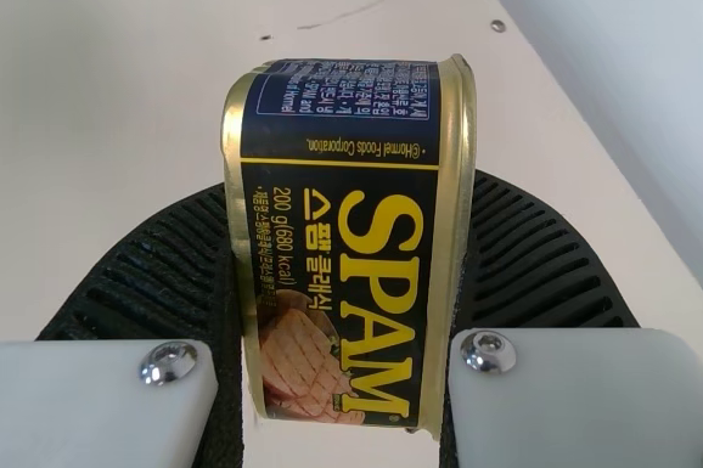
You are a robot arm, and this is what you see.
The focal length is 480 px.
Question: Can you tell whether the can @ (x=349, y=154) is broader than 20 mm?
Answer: yes

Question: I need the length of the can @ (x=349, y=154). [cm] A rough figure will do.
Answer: Approximately 8 cm.

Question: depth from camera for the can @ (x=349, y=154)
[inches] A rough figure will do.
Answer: It's about 3 in away.

